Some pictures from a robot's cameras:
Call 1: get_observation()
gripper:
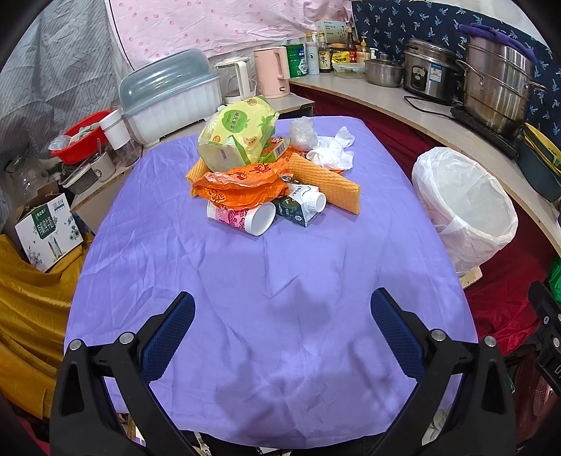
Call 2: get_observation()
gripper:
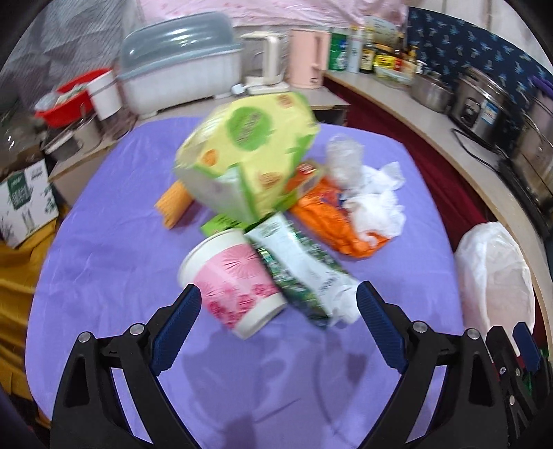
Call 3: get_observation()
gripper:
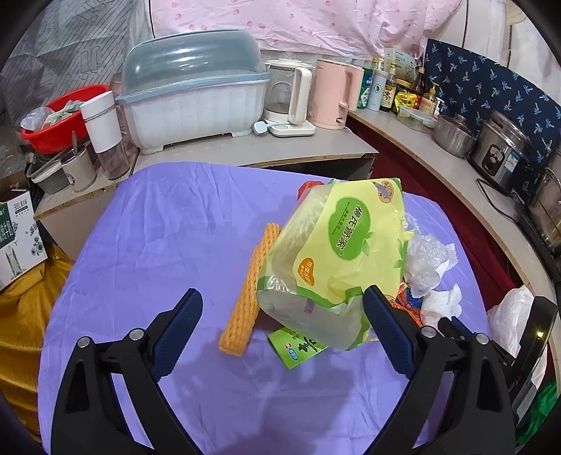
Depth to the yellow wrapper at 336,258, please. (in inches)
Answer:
5.5
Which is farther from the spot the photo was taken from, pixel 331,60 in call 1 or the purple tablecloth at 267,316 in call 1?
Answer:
pixel 331,60 in call 1
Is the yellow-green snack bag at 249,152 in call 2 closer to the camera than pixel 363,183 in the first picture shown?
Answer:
Yep.
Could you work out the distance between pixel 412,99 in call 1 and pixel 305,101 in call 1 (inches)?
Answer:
17.2
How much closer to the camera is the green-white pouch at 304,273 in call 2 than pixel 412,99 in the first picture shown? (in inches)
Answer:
16.3
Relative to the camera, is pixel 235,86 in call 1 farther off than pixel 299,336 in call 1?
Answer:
Yep.
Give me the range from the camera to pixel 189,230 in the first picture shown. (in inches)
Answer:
13.1
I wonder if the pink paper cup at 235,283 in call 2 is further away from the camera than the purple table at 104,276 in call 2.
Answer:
Nope.
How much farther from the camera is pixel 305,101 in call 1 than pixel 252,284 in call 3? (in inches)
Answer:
23.2
